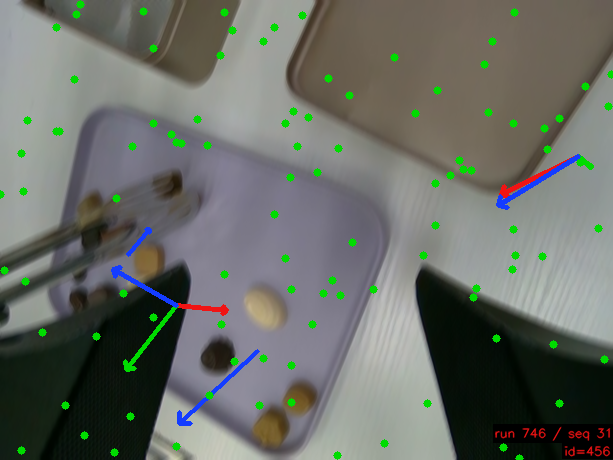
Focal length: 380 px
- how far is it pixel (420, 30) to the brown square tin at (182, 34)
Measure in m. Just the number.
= 0.170
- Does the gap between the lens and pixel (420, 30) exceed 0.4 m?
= No
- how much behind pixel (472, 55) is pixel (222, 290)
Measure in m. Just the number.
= 0.075
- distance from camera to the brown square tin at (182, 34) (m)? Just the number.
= 0.271
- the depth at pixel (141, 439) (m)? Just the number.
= 0.109
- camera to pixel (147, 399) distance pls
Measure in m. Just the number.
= 0.112
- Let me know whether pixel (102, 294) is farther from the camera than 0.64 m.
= No
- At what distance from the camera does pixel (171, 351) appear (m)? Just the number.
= 0.132
